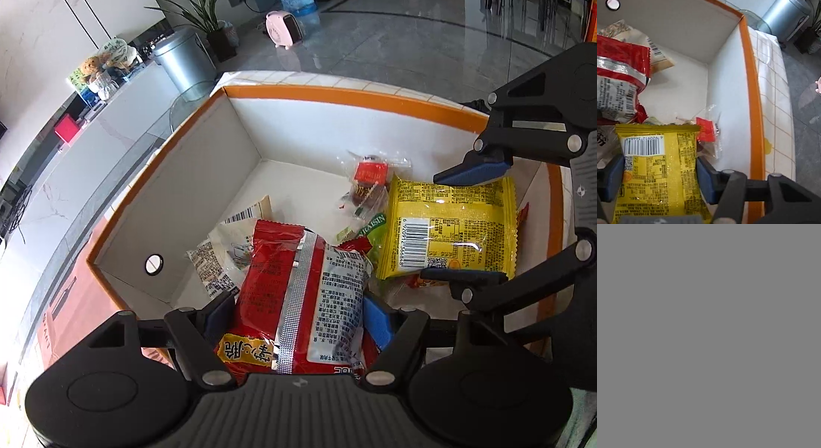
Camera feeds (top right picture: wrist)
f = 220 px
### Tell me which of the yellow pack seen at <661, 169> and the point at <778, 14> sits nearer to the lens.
It's the yellow pack seen at <661, 169>.

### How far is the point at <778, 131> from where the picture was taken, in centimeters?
Depth: 38.4 centimeters.

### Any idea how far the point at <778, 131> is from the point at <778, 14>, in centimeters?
Somewhere around 130.5 centimeters.

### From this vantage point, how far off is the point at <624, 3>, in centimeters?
Somewhere near 26.8 centimeters.

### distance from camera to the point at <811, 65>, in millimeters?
1761 millimeters.

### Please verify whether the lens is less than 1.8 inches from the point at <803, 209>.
no

